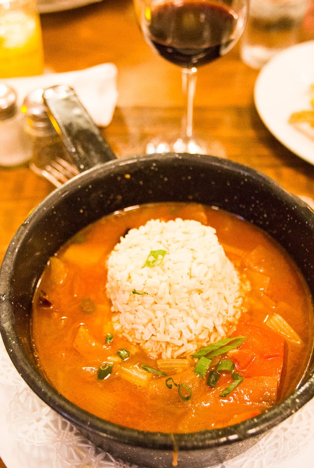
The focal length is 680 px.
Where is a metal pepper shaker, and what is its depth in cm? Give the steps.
Location: (42, 133)
Edges: (31, 91), (48, 164)
Apparent size = √((48 - 31)² + (164 - 91)²) = 75 px
Physical size ≈ 6.7 cm
Distance = focal length × physical size / apparent size = 680 × 6.7 / 75 = 60.7 cm
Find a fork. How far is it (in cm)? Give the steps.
Location: (59, 171)
Edges: (41, 173), (77, 169)
Apparent size = √((77 - 41)² + (173 - 169)²) = 36 px
Physical size ≈ 3.4 cm
Distance = focal length × physical size / apparent size = 680 × 3.4 / 36 = 64.2 cm
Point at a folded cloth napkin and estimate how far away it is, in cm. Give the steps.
Location: (83, 86)
Edges: (2, 80), (117, 94)
Apparent size = √((117 - 2)² + (94 - 80)²) = 116 px
Physical size ≈ 11.7 cm
Distance = focal length × physical size / apparent size = 680 × 11.7 / 116 = 68.6 cm
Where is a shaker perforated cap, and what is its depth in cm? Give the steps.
Location: (37, 114)
Edges: (31, 91), (43, 135)
Apparent size = √((43 - 31)² + (135 - 91)²) = 46 px
Physical size ≈ 4.0 cm
Distance = focal length × physical size / apparent size = 680 × 4.0 / 46 = 59.1 cm
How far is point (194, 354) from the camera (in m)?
0.476
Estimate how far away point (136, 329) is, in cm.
48.9
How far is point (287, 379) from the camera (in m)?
0.467
